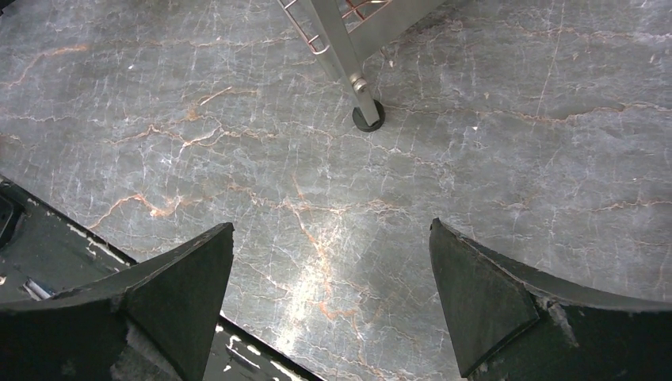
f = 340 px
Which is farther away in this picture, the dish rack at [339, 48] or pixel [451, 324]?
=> The dish rack at [339, 48]
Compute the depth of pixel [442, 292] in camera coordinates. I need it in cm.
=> About 13cm
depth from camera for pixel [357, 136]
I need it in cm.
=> About 25cm
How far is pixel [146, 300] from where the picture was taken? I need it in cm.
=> About 8cm
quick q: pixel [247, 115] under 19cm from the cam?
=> Nope
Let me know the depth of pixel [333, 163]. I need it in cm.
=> About 25cm
